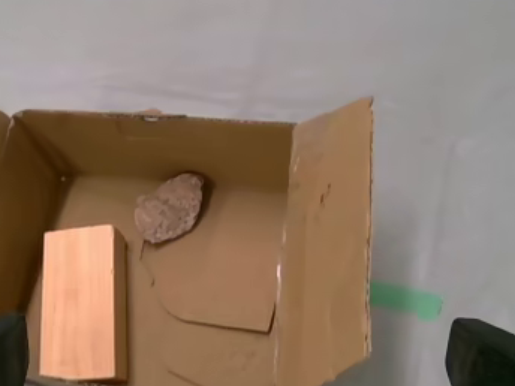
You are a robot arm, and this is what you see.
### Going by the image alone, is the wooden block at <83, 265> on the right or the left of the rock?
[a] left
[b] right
a

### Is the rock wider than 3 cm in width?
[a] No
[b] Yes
b

